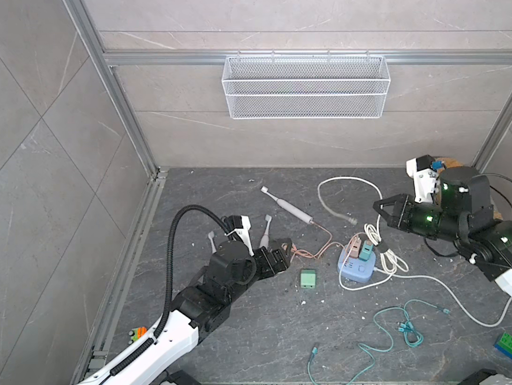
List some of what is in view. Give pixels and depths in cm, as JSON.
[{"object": "white wire mesh basket", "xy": [327, 92], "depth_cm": 90.0}, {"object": "green charging cable", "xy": [431, 304], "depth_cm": 91.3}]
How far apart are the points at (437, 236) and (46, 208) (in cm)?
81.5
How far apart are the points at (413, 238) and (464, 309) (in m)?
0.242
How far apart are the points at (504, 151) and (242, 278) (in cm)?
100.0
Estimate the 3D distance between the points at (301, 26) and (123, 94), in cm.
56.5
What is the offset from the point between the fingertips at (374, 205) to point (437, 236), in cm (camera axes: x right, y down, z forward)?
8.2, 5.1, -12.5
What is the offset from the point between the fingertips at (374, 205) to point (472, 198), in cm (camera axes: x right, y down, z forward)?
10.0, -1.4, -20.7
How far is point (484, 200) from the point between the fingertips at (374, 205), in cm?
23.1
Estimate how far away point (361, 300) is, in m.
0.922
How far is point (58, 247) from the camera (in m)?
0.798
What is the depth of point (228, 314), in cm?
60.8
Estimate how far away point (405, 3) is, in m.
0.843
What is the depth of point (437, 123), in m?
1.123
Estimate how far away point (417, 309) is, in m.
0.908
